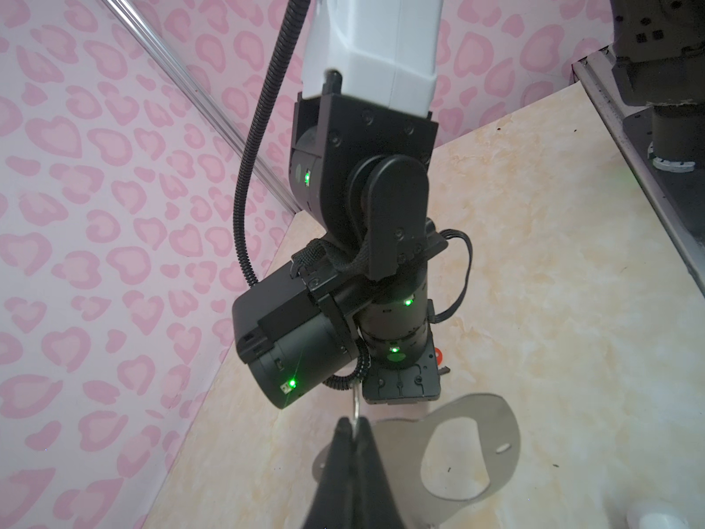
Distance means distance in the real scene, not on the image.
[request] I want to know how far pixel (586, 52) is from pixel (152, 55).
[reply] 0.895 metres.
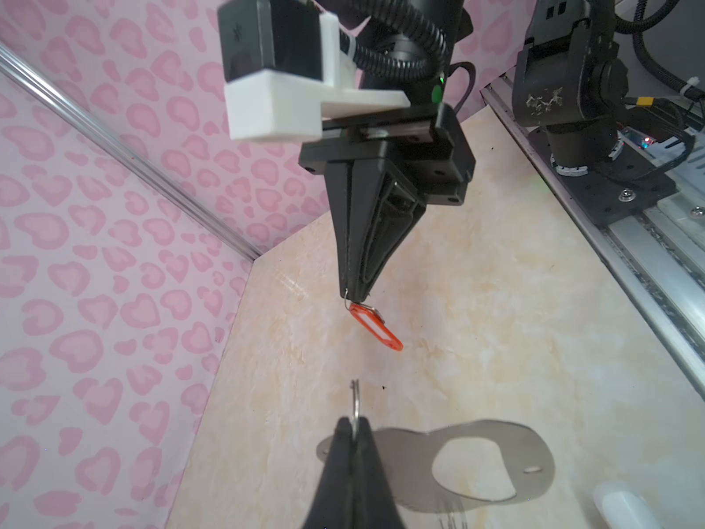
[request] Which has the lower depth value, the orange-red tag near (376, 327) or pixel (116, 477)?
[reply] The orange-red tag near (376, 327).
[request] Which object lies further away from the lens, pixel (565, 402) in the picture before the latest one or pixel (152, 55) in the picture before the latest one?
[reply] Pixel (152, 55) in the picture before the latest one.
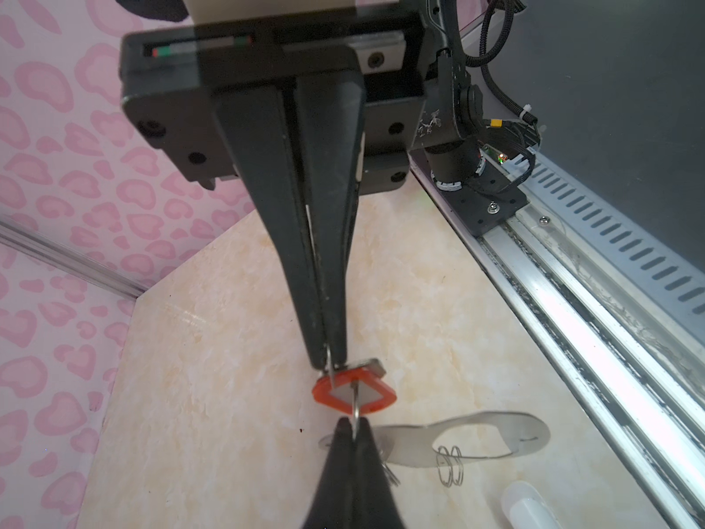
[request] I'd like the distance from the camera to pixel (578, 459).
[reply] 0.226 metres.
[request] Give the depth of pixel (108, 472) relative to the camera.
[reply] 0.482 metres.
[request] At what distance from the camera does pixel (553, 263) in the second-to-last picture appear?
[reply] 0.331 metres.
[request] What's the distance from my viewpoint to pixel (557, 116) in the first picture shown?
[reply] 0.485 metres.
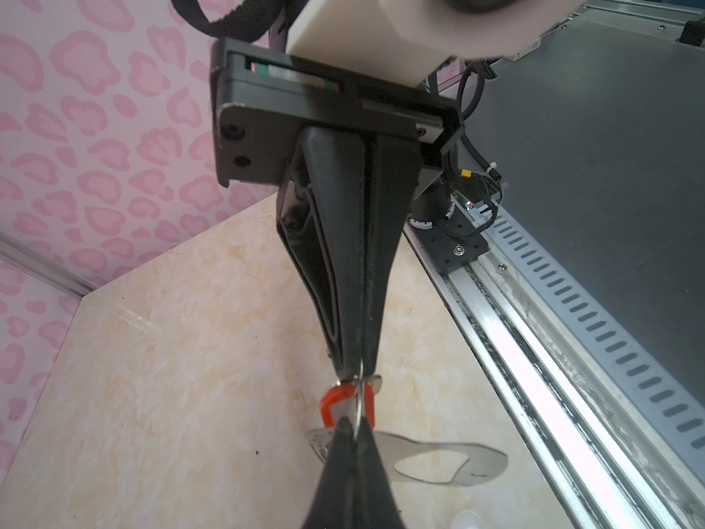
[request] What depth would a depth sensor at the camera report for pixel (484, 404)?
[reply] 0.291 metres.
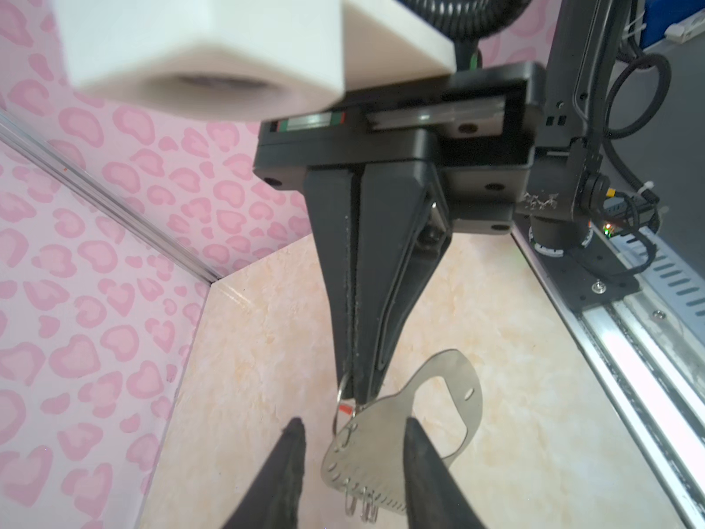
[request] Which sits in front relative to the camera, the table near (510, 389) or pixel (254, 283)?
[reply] The table near (510, 389).
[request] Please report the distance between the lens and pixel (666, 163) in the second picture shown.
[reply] 0.293 metres.
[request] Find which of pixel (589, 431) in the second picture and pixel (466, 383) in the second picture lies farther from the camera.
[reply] Pixel (466, 383) in the second picture.
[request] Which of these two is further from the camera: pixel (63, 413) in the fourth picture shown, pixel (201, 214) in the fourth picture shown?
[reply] Pixel (201, 214) in the fourth picture shown.
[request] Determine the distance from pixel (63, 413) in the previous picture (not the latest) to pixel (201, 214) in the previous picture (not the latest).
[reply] 0.422 metres.
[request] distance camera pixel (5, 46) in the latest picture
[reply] 0.477 metres.
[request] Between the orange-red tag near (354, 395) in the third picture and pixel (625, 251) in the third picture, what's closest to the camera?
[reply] The orange-red tag near (354, 395) in the third picture.
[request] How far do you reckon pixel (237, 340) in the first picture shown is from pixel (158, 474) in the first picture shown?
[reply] 0.565 metres.
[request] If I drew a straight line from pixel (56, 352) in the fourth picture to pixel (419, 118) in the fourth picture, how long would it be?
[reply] 0.851 metres.
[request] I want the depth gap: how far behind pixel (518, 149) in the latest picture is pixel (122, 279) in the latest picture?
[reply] 0.548 metres.
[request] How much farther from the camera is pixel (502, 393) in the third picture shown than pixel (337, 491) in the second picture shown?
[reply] 0.205 metres.
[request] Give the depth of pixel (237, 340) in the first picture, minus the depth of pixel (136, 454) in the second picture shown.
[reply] -0.372 metres.
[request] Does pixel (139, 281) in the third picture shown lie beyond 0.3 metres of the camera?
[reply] Yes.
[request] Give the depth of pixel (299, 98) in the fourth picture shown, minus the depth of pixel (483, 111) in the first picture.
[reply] -0.541 metres.
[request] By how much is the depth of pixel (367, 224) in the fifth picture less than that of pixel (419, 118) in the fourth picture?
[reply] 0.027 metres.
